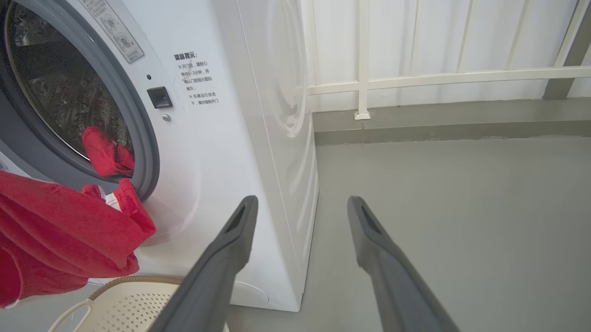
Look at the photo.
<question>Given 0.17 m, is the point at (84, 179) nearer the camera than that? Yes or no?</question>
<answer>no</answer>
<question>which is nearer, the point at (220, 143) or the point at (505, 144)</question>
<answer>the point at (220, 143)</answer>
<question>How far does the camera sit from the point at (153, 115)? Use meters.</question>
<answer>0.248 m</answer>
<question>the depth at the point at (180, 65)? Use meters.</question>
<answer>0.192 m</answer>
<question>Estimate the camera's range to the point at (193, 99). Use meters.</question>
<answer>0.208 m</answer>
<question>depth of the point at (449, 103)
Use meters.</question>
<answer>1.053 m</answer>
